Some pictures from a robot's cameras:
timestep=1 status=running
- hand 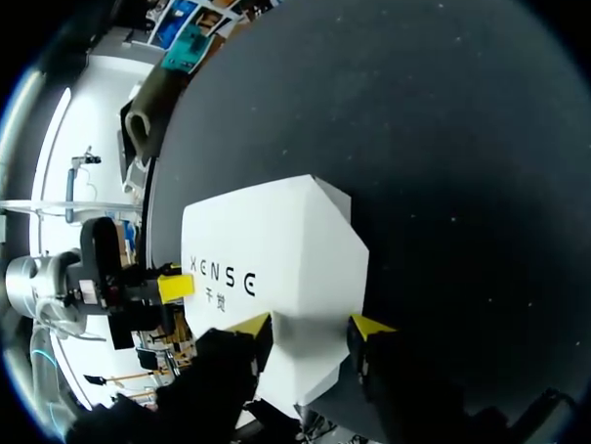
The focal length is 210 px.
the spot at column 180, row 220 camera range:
35.6 cm
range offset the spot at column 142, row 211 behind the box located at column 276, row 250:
90.3 cm
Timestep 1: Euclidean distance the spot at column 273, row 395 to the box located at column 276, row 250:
11.0 cm
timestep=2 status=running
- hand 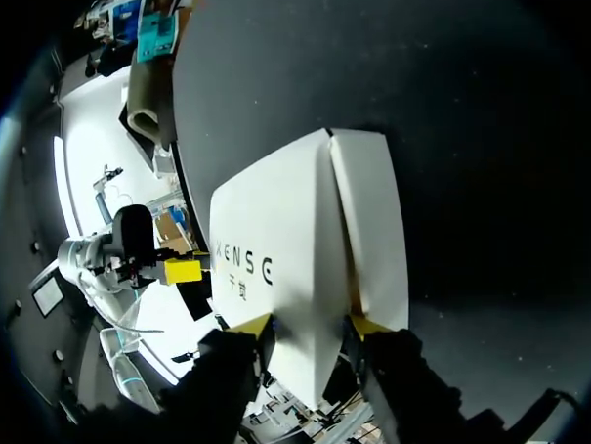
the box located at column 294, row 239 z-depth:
9.9 cm
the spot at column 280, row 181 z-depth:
10.9 cm
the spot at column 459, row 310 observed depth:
8.2 cm
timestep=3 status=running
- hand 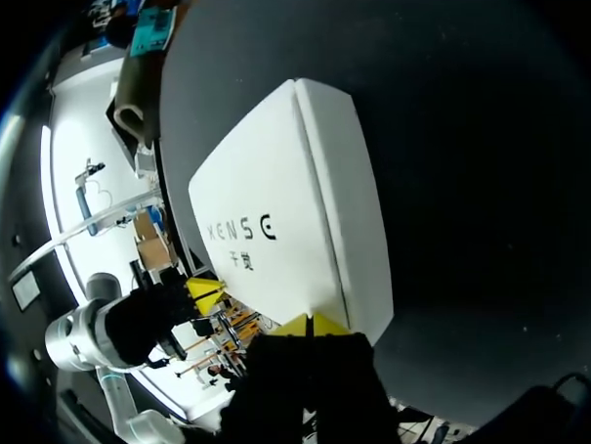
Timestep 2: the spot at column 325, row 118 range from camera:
11.9 cm
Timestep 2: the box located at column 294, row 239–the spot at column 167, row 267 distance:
17.2 cm
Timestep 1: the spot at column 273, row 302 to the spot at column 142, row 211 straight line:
130.6 cm
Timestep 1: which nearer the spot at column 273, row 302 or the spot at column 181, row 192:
The spot at column 273, row 302
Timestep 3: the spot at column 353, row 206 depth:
8.9 cm
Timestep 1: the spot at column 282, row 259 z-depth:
10.6 cm
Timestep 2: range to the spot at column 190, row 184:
64.2 cm
